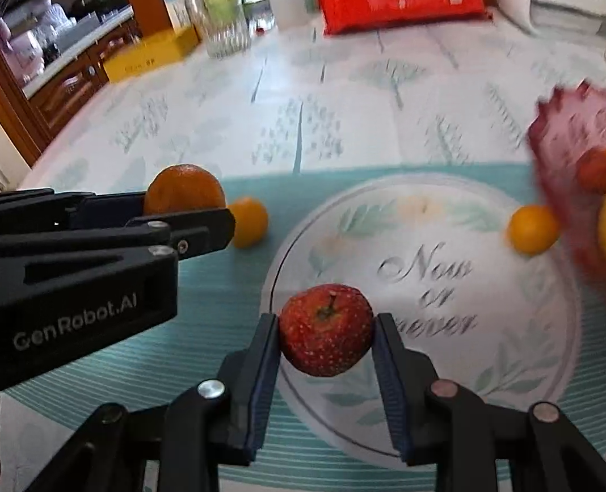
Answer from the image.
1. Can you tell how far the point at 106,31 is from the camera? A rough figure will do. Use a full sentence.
In this image, the depth of the point at 106,31 is roughly 130cm.
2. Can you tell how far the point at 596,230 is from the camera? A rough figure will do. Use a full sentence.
In this image, the depth of the point at 596,230 is roughly 17cm.
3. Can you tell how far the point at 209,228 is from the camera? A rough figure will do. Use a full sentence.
In this image, the depth of the point at 209,228 is roughly 14cm.
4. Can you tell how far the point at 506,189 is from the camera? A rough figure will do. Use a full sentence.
In this image, the depth of the point at 506,189 is roughly 23cm.
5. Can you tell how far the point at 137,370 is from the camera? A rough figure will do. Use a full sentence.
In this image, the depth of the point at 137,370 is roughly 20cm.
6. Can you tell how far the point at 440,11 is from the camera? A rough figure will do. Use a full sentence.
In this image, the depth of the point at 440,11 is roughly 42cm.
